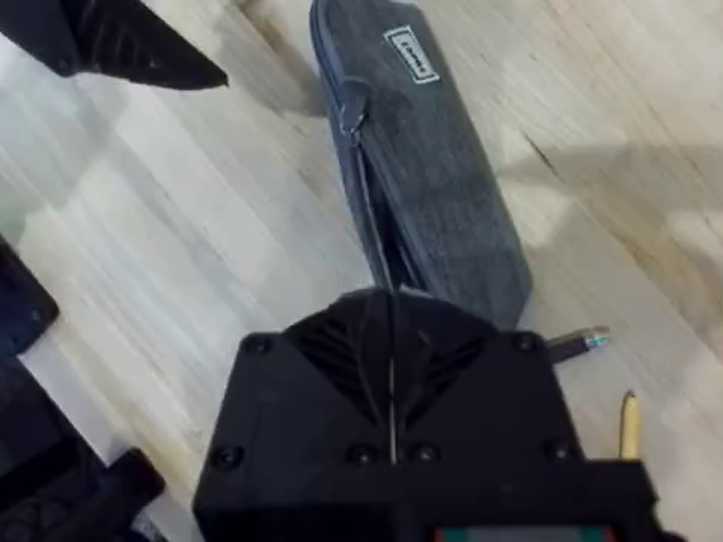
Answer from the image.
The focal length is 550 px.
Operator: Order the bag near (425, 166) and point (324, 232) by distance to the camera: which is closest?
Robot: The bag near (425, 166)
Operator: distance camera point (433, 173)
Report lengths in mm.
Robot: 303 millimeters
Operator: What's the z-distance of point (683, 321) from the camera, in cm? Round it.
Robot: 34 centimeters
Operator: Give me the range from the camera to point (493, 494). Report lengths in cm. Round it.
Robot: 10 centimeters
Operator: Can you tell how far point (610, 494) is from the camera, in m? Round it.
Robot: 0.10 meters
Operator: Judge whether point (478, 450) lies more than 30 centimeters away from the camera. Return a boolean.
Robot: False
